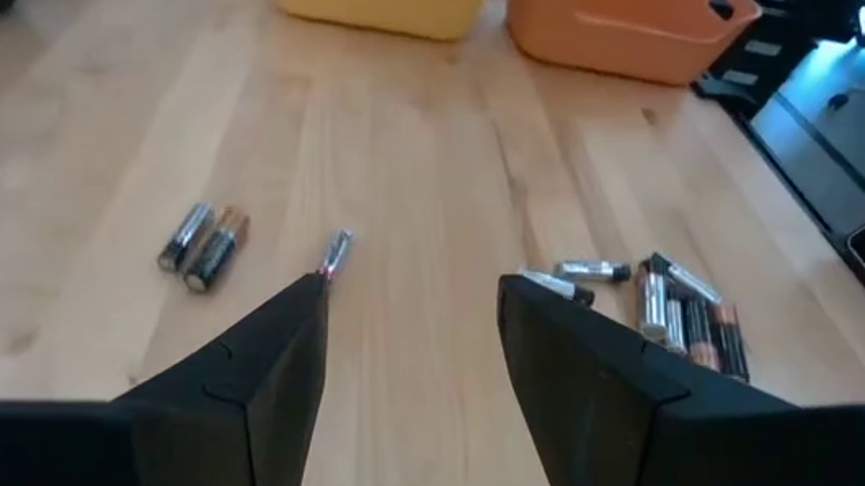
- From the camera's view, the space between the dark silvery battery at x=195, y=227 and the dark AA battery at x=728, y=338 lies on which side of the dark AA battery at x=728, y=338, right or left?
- left
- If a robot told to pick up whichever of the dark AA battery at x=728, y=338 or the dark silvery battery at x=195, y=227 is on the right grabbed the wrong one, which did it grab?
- the dark silvery battery
